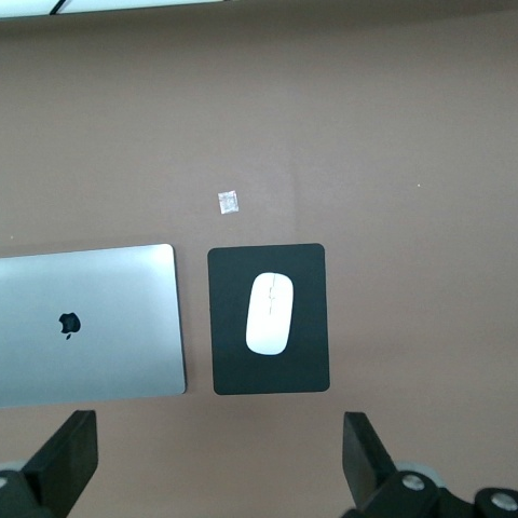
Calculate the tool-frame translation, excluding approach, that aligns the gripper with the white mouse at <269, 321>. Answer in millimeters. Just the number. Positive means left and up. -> -39, -50
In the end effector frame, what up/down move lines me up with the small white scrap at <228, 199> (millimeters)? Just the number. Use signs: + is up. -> 115
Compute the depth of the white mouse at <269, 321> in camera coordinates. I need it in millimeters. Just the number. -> 566
